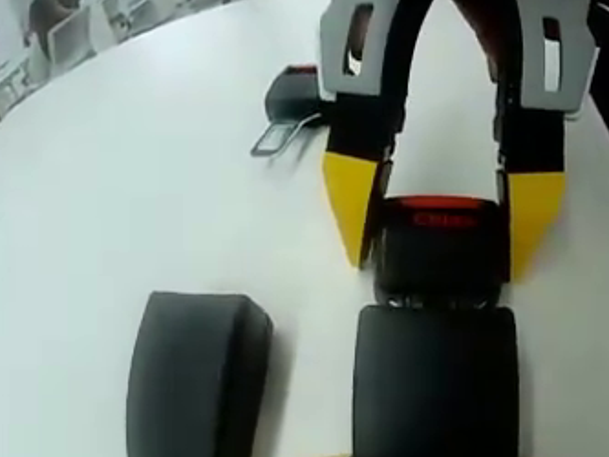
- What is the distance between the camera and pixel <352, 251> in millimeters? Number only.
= 158
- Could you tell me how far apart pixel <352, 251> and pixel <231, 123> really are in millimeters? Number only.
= 157
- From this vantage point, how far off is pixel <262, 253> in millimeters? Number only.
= 185
